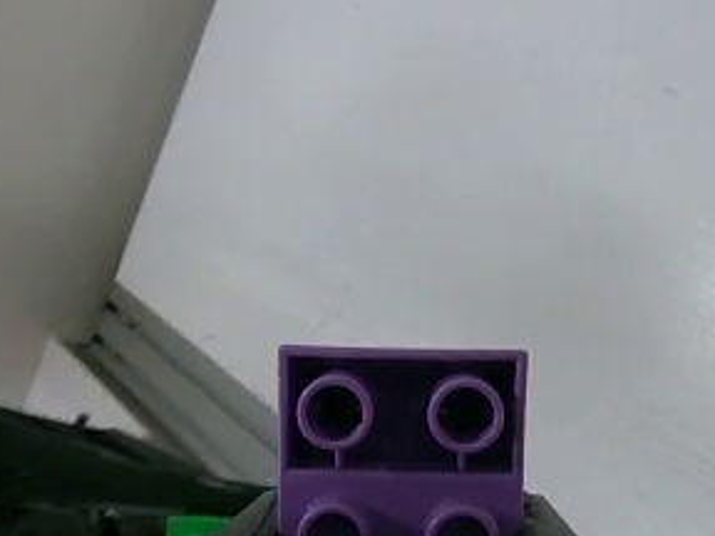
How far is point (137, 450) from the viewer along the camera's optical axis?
0.277 m

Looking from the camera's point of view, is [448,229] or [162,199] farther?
[162,199]

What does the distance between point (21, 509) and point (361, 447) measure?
0.156m

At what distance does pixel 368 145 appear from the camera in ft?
1.922

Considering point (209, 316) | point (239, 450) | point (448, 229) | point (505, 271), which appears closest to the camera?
point (505, 271)

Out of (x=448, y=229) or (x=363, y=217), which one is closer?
(x=448, y=229)

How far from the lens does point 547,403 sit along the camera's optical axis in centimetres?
44.1

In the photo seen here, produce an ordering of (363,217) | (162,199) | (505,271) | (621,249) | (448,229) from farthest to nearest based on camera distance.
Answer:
1. (162,199)
2. (363,217)
3. (448,229)
4. (505,271)
5. (621,249)

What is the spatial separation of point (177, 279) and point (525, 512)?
0.610 metres

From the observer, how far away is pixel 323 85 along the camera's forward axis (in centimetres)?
63.4

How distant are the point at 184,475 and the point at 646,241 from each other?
26.1 centimetres

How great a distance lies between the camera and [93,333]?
838 millimetres

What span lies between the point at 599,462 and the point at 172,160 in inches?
18.06

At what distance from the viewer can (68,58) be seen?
0.784 meters

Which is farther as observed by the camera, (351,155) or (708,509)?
(351,155)

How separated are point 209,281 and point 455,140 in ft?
0.756

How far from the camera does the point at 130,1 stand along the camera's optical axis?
79.8 cm

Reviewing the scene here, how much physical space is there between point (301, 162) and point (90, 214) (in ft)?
0.872

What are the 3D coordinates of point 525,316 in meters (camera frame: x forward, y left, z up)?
(0.463, -0.080, -0.023)

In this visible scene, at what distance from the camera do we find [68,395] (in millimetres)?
787

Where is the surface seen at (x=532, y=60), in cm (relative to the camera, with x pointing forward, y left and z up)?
(50.2, -8.9, 10.4)

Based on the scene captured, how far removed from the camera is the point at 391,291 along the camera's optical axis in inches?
21.29

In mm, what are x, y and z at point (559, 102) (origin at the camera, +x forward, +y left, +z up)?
(480, -99, 80)
